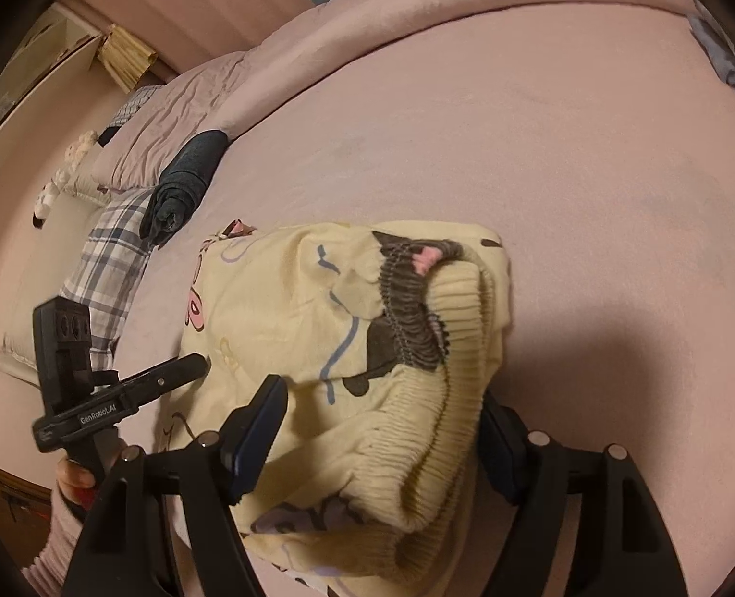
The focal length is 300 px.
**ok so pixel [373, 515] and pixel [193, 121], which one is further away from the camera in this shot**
Pixel [193, 121]

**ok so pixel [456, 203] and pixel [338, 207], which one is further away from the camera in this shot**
Pixel [338, 207]

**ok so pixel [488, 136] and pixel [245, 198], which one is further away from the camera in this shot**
Pixel [245, 198]

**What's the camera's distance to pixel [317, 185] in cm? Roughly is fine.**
25 cm

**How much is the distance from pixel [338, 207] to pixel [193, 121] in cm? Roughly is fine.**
88 cm

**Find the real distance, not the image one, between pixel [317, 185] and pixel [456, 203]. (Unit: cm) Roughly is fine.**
14 cm

